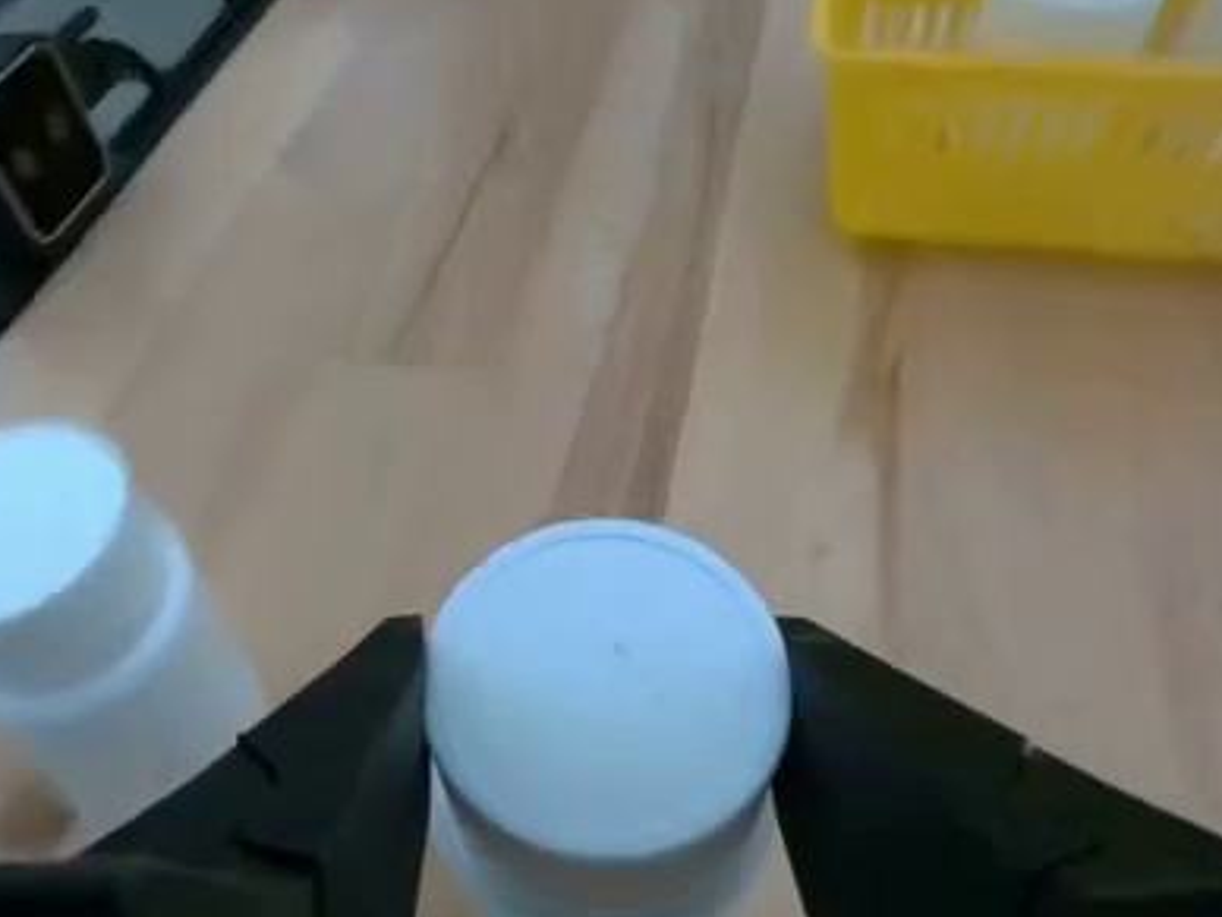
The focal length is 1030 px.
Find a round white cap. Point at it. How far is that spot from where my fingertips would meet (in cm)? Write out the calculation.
Where the fingertips would meet: at (592, 658), depth ≈ 10.9 cm
Round white cap: at (609, 663), depth ≈ 10.3 cm
Forward = object depth - fingertip depth = 10.3 - 10.9 = -0.6 cm
Right of the fingertips ≈ 0.1 cm
Down from the fingertips ≈ 0.0 cm
Straight-line distance = √(forward² + right² + down²) = √((-0.6)² + 0.1² + 0.0²) = 0.6 cm
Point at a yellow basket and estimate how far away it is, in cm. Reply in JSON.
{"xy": [1157, 159], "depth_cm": 22.9}
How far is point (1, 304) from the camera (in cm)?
28.7
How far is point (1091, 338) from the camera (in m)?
0.24
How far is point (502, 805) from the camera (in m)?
0.10
